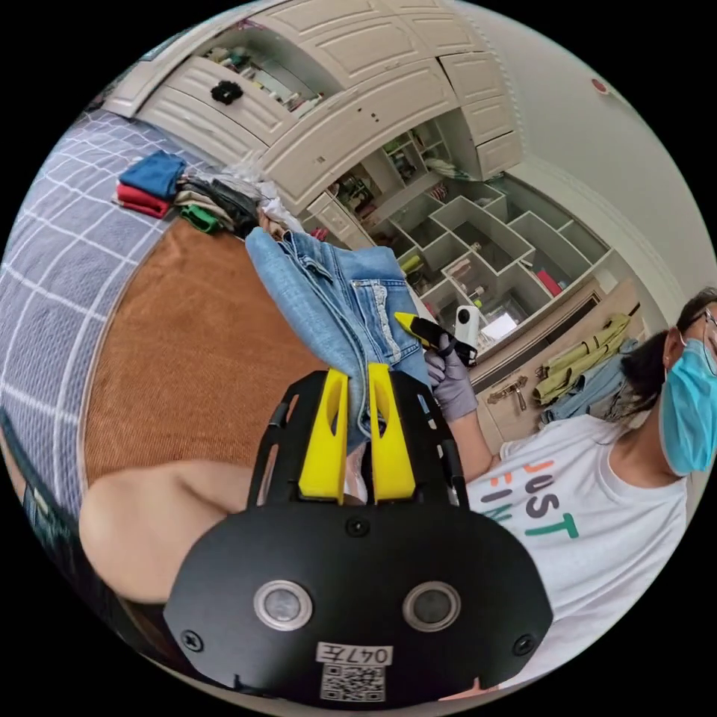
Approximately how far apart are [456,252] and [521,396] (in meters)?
1.71

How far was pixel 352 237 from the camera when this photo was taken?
1919 mm

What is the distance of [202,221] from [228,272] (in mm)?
280

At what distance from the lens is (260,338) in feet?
2.09

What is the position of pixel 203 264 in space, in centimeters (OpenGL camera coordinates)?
(-54.3, 34.3, -55.8)

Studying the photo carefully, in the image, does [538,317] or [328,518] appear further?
[538,317]

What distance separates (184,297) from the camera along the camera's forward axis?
44.1 cm

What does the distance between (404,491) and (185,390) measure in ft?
1.54

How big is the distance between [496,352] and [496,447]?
2.698 feet

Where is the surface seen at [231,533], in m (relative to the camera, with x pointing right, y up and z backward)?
(-0.036, -0.047, -0.040)

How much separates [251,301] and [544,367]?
1.56 m

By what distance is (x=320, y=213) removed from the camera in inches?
60.56

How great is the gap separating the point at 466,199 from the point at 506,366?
1.92 meters

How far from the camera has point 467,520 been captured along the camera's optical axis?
4.5 cm

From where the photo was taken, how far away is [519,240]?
4.870 ft

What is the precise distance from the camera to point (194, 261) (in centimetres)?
52.4

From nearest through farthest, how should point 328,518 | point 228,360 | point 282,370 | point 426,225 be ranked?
point 328,518
point 228,360
point 282,370
point 426,225

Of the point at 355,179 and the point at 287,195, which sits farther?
the point at 355,179

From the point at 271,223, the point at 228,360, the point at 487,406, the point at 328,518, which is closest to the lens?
the point at 328,518

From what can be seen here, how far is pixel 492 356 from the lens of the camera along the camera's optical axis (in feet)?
5.42

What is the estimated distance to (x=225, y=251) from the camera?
0.69 m

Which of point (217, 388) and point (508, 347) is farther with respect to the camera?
point (508, 347)

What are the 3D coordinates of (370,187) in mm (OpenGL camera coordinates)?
(129, 2221, -2099)
